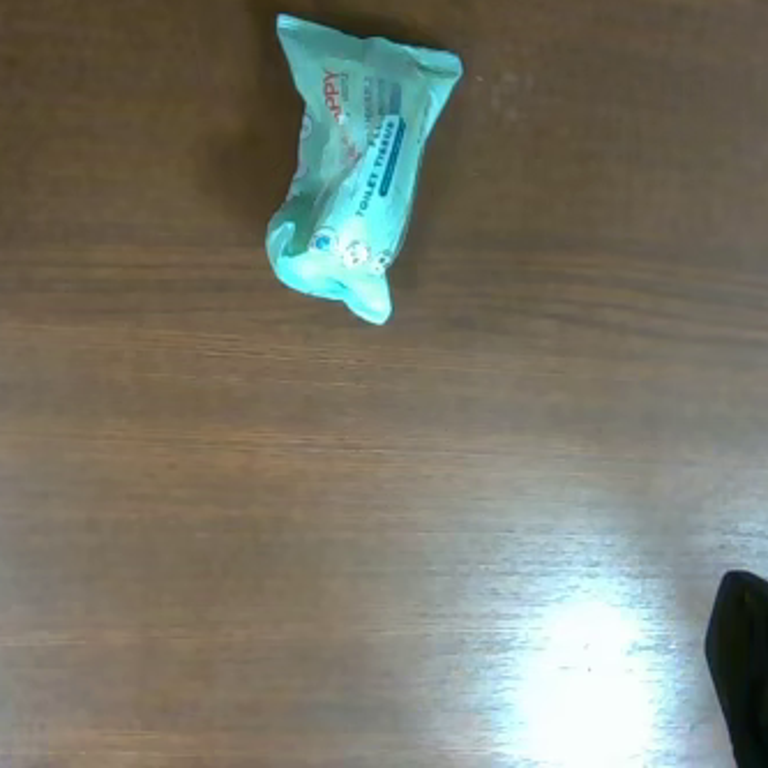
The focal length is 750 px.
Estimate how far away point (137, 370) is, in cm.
36.0
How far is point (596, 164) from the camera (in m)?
0.371
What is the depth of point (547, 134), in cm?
36.5
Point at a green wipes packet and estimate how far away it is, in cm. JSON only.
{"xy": [377, 84], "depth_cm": 31.2}
